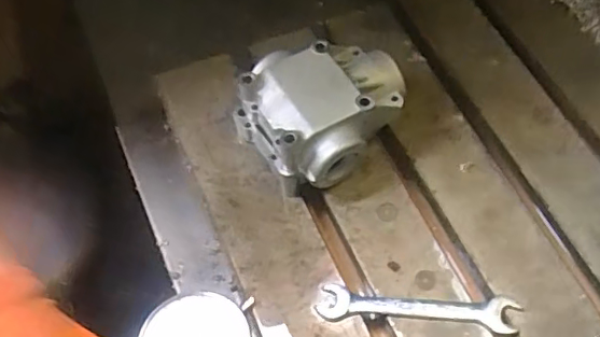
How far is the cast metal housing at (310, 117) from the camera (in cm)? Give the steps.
Opposite edges: (235, 109), (402, 109)
Physical size ~ 16.7 cm
Size in the image = 402 - 235 = 167 px
Focal length ~ 610 px
Distance = focal length * physical size / size in the image = 610 * 16.7 / 167 = 61.0 cm
